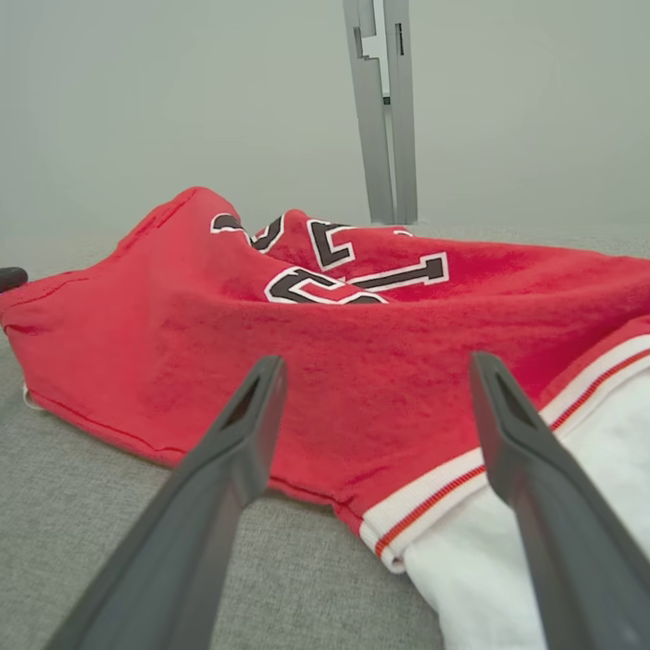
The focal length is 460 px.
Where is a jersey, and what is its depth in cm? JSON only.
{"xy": [547, 316], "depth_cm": 16.1}
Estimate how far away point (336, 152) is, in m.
0.678
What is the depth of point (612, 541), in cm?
6.2
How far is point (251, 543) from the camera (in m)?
0.172
